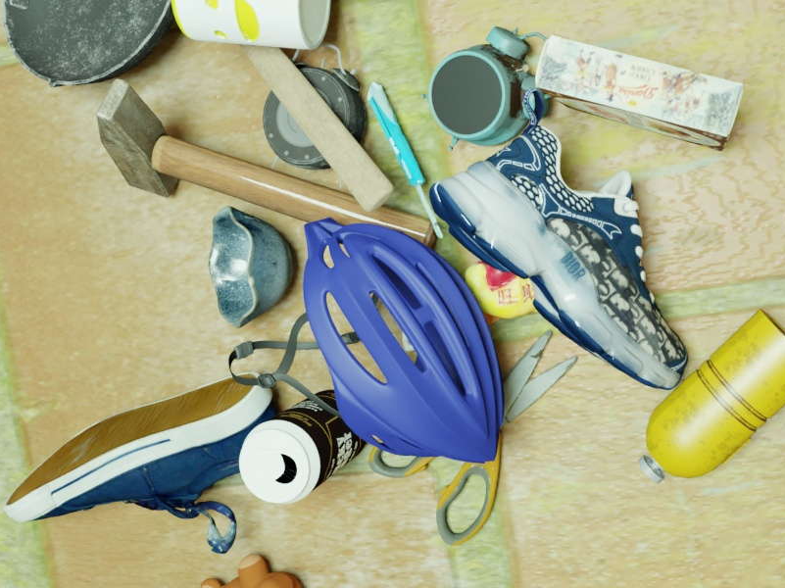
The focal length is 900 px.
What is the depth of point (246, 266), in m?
0.798
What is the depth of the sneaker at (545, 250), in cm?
72.7
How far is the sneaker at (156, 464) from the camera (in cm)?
86.2
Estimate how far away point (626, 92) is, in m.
0.684
